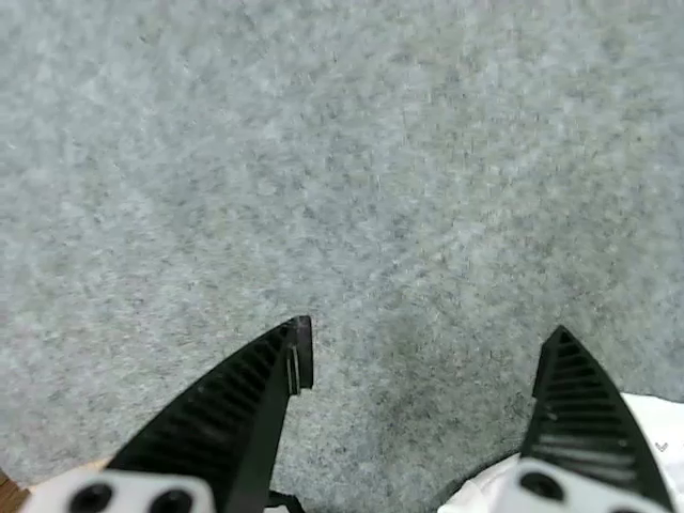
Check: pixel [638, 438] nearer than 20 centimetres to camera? yes
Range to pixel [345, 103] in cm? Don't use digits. seventeen centimetres
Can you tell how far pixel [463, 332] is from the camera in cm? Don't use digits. nineteen centimetres
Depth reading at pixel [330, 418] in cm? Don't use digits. nineteen centimetres
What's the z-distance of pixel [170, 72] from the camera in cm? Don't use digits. seventeen centimetres
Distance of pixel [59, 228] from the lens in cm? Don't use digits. eighteen centimetres
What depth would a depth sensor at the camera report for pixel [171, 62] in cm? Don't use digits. seventeen centimetres
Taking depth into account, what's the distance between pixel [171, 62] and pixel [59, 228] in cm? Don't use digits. seven centimetres
